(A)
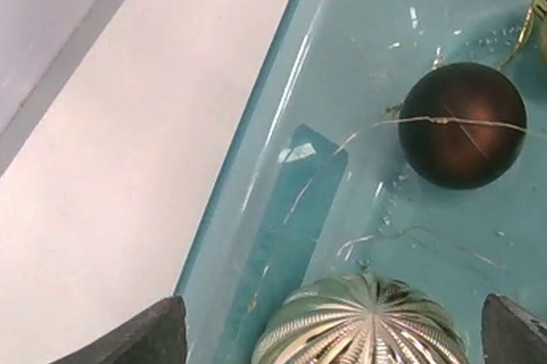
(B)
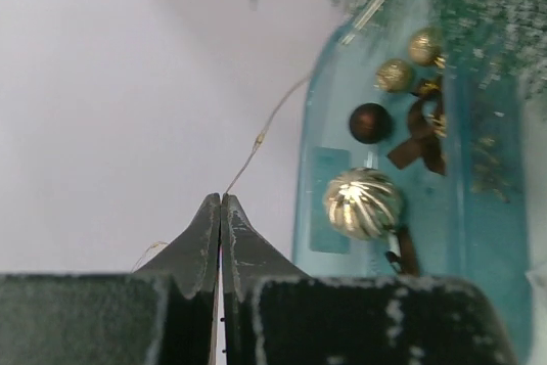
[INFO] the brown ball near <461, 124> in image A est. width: 5 centimeters.
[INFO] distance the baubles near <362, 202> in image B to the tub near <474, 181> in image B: 14 centimeters.
